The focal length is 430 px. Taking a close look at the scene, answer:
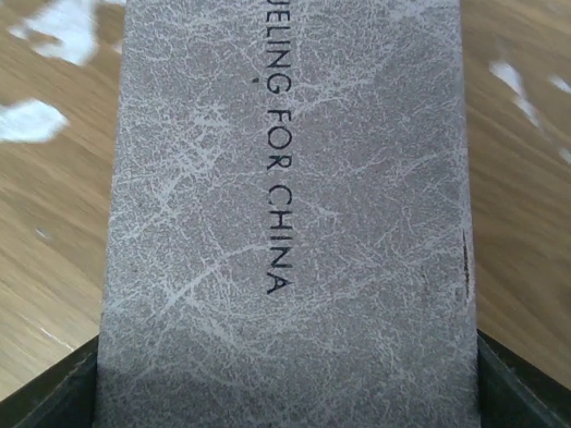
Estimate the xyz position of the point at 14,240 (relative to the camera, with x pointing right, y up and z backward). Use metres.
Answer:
(-0.093, -0.009, -0.145)

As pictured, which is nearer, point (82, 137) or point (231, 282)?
point (231, 282)

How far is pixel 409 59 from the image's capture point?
0.08m

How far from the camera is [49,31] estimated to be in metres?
0.16

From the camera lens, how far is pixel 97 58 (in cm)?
15.4

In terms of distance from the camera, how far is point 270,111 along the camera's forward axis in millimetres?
76

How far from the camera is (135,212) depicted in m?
0.07

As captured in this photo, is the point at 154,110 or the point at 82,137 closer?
the point at 154,110

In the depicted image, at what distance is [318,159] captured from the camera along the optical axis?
0.07 meters

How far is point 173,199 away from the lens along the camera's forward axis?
74 millimetres

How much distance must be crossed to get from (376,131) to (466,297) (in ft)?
0.11

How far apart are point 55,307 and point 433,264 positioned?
4.92 inches

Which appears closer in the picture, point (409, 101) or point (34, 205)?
point (409, 101)

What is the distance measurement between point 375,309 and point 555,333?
10.1cm

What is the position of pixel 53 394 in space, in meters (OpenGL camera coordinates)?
(-0.034, -0.027, -0.063)

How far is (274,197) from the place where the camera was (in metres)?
0.07

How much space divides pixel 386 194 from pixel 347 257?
13 mm

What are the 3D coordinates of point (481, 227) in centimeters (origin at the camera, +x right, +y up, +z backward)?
(6.6, -0.4, -14.4)

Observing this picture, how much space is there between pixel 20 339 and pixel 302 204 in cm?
12.0

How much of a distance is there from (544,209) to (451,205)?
9.2 cm

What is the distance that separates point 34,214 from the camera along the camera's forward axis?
0.15m
